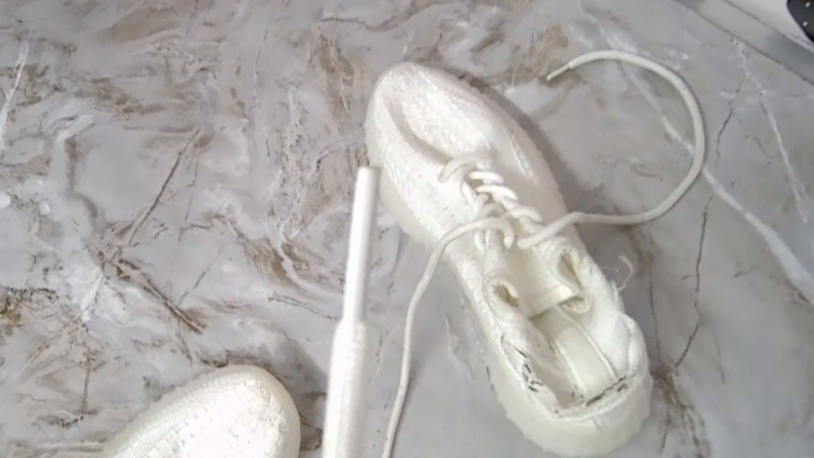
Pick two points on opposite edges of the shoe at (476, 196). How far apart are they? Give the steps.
Actual size ≈ 23.9 cm
Endpoints: (399, 64), (621, 443)
Size in pixels = √((621 - 399)² + (443 - 64)²) = 439 px
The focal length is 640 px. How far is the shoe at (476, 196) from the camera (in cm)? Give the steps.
Depth = focal length × actual size / size in pixels = 640 × 23.9 / 439 = 34.8 cm
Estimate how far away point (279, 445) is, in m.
0.333
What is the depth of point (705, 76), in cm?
41.0
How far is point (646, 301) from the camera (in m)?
0.361
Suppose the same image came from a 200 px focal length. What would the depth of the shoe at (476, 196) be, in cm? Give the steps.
Depth = focal length × actual size / size in pixels = 200 × 23.9 / 439 = 10.9 cm
